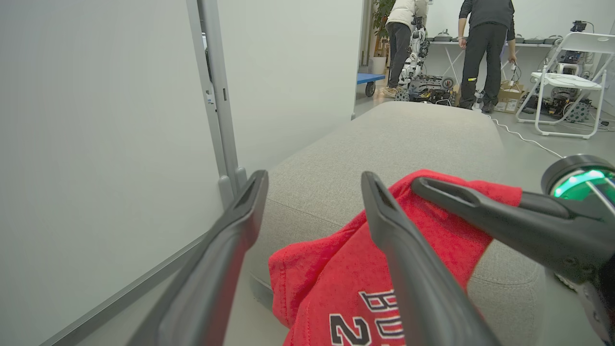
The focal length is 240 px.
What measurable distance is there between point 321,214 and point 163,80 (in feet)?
1.551

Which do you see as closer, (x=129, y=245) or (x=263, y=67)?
(x=129, y=245)

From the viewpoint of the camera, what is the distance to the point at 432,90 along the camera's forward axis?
2703 mm

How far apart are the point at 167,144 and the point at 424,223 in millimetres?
619

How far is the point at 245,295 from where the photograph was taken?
0.631m

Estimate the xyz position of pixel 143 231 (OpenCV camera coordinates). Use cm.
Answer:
(-41.5, 16.8, 57.7)

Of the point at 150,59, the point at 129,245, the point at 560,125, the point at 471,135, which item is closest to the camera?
the point at 150,59

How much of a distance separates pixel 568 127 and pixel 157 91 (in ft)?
10.592

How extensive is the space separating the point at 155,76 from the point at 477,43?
2.722 meters

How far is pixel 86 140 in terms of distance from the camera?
1.440 ft

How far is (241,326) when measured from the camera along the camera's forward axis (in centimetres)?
55.7

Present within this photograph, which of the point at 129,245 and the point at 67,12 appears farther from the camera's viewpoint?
the point at 129,245

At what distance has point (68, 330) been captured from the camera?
1.553ft

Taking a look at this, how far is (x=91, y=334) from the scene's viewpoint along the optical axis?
20.54 inches

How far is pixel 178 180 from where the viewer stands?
0.626m

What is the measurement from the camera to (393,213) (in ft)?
0.247

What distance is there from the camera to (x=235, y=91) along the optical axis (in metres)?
0.714

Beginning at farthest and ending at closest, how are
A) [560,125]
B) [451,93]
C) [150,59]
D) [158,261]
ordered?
1. [451,93]
2. [560,125]
3. [158,261]
4. [150,59]

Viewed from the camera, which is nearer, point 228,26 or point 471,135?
point 228,26

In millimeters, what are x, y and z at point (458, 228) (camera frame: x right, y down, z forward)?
(79, 34, 121)

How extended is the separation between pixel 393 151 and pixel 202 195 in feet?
1.838

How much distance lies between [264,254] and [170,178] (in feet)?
1.089

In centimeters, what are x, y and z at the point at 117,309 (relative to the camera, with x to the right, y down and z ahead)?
(-49.8, 38.0, 58.2)
